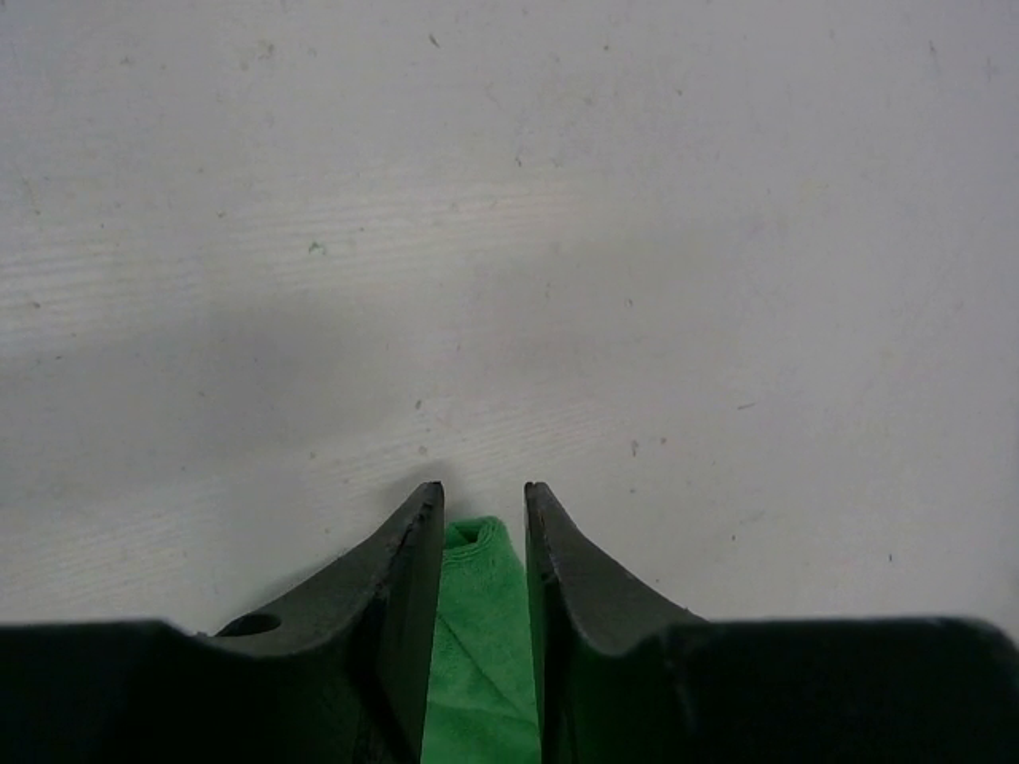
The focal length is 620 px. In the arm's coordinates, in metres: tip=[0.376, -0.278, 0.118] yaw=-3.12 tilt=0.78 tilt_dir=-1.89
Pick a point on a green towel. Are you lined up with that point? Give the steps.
Green towel: pixel (483, 709)
Where the gripper would land, going straight down: (411, 418)
Offset right in the image ≈ 0.028 m
Offset up in the image ≈ -0.128 m
Image right, in the arm's axes = (cos(yaw), sin(yaw)) = (cos(-3.12), sin(-3.12)) = (-1.000, -0.022)
Image up, in the arm's axes = (-sin(yaw), cos(yaw)) = (0.022, -1.000)
Move = offset right × image right + offset up × image up = 0.028 × (-1.000, -0.022) + (-0.128) × (0.022, -1.000) = (-0.031, 0.127) m
Target = tip + move = (0.376, -0.278) + (-0.031, 0.127) = (0.345, -0.151) m
Distance to move = √((-0.031)² + 0.127²) = 0.131 m
Lined up (within 0.02 m)? 0.131 ≥ 0.02, so no
